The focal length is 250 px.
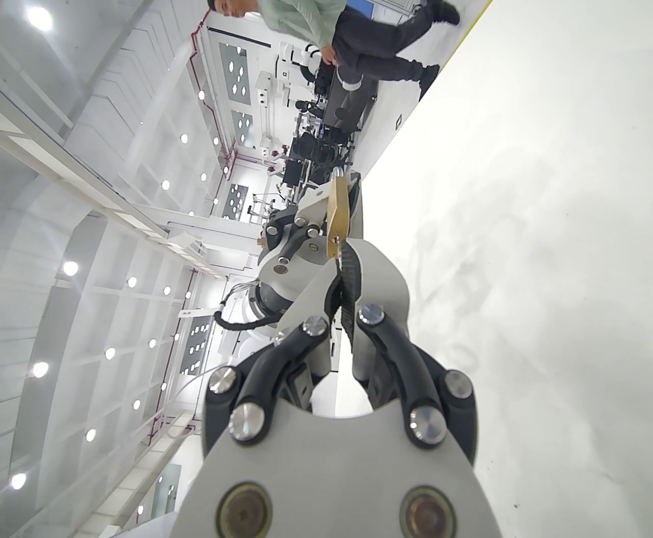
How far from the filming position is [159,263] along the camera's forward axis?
480.3cm

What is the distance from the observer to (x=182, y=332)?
535.6 cm

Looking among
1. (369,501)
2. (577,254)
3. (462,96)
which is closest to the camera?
(369,501)

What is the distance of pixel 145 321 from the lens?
4.588m

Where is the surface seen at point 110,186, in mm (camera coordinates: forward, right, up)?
(3006, -2807, 906)

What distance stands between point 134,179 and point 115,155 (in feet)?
1.774

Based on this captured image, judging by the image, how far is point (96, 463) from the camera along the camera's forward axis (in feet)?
11.497

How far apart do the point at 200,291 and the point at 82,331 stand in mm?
2550

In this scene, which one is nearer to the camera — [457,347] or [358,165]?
[457,347]

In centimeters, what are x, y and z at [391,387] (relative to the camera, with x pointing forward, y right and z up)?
(7.3, 2.0, -4.0)

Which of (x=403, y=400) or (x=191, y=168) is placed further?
(x=191, y=168)

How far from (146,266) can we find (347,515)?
546.0cm

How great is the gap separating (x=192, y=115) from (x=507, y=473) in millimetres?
6014

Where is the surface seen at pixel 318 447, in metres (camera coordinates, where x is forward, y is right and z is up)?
(0.053, -0.002, -0.043)

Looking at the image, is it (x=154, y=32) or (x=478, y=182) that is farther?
(x=154, y=32)

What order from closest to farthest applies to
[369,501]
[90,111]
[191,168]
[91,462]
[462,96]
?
1. [369,501]
2. [462,96]
3. [90,111]
4. [91,462]
5. [191,168]

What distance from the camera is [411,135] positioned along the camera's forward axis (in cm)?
41.7

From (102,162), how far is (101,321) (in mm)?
2343

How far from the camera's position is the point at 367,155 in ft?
9.984

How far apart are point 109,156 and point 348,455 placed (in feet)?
14.011

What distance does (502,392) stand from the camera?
0.175m

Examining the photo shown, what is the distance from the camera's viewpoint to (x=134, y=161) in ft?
10.830

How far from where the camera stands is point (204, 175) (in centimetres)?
559.1
